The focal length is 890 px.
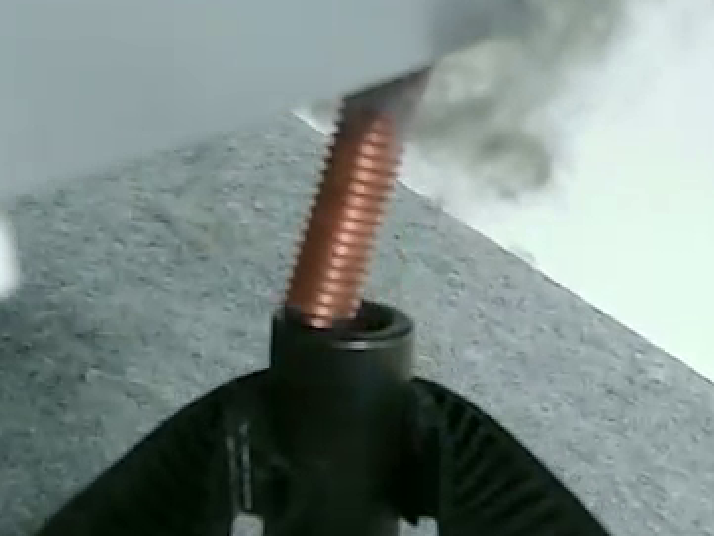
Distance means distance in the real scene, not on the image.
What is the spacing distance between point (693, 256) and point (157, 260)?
263 millimetres

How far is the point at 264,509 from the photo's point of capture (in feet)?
0.384

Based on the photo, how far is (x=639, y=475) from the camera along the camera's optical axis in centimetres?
36.7

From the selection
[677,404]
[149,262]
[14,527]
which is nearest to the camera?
[14,527]

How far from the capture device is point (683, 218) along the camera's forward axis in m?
0.444

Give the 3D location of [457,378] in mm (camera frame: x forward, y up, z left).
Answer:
(377, -47, -43)

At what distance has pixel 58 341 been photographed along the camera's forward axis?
0.311m

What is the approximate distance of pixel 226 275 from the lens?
38.0 cm

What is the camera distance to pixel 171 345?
0.329m

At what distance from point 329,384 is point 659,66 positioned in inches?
14.56

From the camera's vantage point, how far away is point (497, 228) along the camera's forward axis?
1.647ft

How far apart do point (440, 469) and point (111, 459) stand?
19.1 cm

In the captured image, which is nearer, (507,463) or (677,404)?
(507,463)

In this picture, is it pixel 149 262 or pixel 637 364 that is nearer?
pixel 149 262

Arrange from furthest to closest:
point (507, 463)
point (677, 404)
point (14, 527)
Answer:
point (677, 404) > point (14, 527) > point (507, 463)

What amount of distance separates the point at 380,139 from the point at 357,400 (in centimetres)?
3.5

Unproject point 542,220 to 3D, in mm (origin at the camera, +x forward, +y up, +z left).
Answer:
(486, 26, -102)

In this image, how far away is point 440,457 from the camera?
111mm

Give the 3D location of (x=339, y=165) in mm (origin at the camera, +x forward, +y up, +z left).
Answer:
(121, 14, 2)

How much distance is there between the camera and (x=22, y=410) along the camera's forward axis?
0.921ft

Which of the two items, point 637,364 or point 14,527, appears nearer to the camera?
point 14,527
